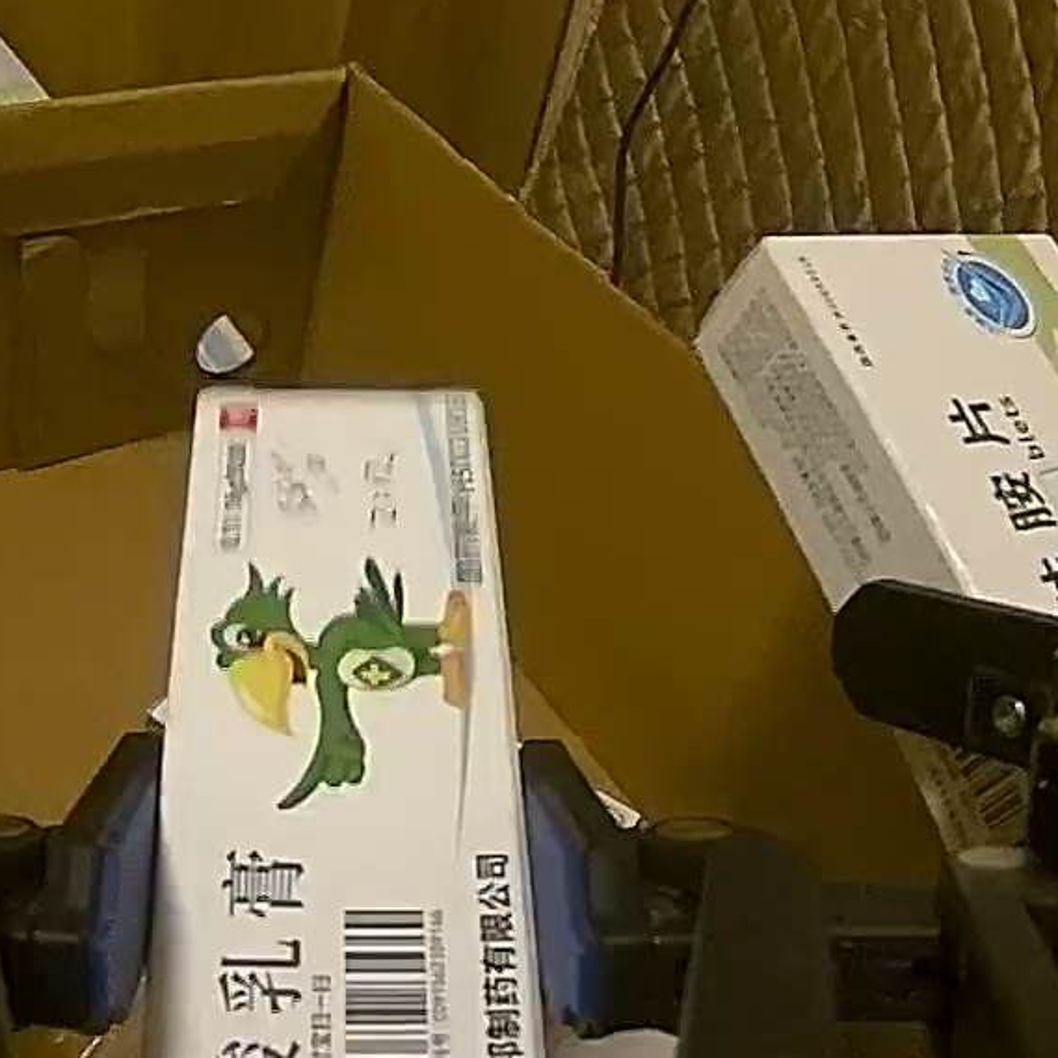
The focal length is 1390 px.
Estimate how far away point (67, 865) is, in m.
0.110
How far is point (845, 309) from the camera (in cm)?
19.8
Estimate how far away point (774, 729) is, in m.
0.321
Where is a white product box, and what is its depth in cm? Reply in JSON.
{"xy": [339, 939], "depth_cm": 12.9}
